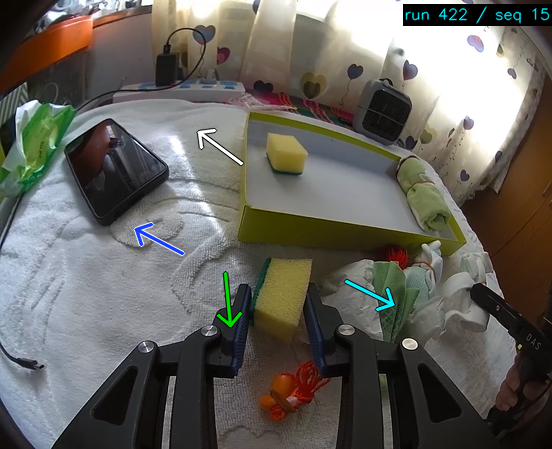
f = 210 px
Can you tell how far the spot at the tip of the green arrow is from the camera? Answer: 79 mm
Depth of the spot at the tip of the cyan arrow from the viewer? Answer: 110 mm
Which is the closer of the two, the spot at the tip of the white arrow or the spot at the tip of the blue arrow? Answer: the spot at the tip of the blue arrow
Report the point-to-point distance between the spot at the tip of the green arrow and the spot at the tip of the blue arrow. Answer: 105 mm
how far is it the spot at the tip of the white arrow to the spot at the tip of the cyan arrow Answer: 242 mm
